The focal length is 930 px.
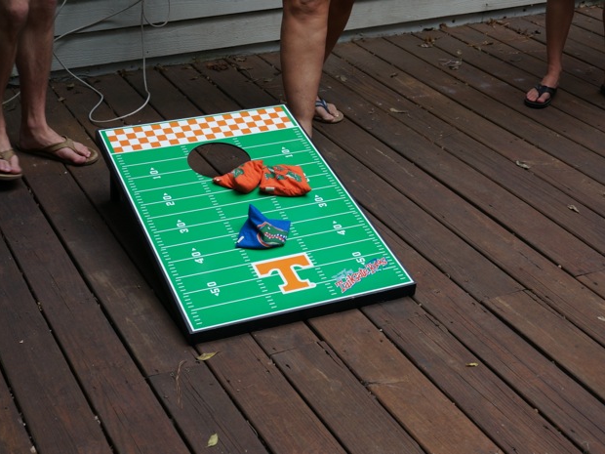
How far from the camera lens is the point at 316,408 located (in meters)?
2.13

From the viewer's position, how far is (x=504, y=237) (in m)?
2.85

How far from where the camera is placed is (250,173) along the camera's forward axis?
8.95 ft

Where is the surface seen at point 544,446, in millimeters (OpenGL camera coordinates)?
(532, -483, -2055)

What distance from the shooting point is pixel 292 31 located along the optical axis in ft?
10.1

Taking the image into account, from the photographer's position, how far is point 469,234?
2854 mm

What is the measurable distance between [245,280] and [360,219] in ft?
1.45

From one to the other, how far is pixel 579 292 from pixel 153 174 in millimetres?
1261

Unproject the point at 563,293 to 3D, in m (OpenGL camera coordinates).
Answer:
(0.72, -0.18, -2.59)

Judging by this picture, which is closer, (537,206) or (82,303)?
(82,303)

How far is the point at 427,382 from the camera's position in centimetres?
223

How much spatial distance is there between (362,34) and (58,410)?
279cm

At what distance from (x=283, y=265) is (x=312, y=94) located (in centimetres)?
91

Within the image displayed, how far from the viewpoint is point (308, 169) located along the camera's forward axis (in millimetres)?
2838

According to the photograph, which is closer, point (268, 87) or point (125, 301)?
point (125, 301)

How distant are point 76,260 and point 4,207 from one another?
41 centimetres

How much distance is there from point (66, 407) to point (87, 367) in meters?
0.14

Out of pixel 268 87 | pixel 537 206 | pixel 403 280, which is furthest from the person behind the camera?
pixel 268 87

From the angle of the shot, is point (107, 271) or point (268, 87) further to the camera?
point (268, 87)

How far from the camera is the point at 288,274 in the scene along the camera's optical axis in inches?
97.1

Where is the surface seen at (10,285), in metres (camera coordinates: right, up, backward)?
(-0.78, -0.16, -2.48)

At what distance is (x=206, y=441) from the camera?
6.61 ft

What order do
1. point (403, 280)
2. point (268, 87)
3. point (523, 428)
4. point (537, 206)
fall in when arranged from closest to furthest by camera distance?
point (523, 428) → point (403, 280) → point (537, 206) → point (268, 87)
